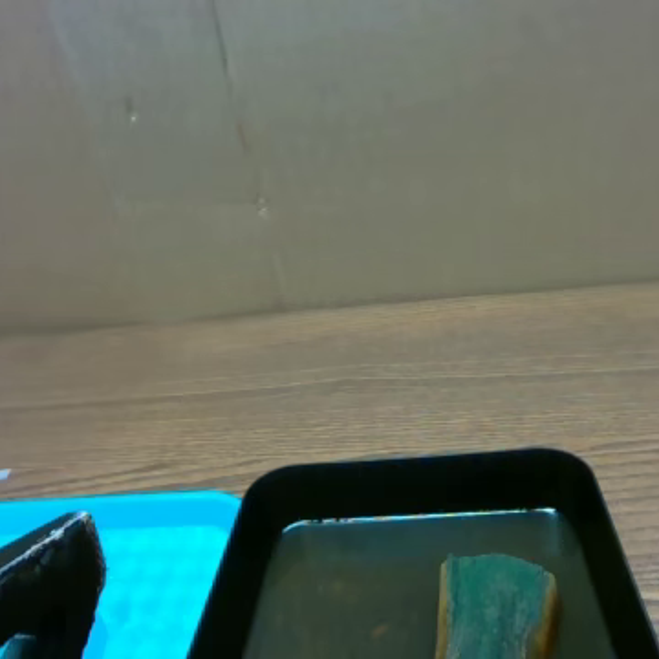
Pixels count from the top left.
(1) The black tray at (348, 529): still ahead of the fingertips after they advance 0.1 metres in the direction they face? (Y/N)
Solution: Y
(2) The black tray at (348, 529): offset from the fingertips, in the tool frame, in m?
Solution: left by 0.021; down by 0.179; forward by 0.192
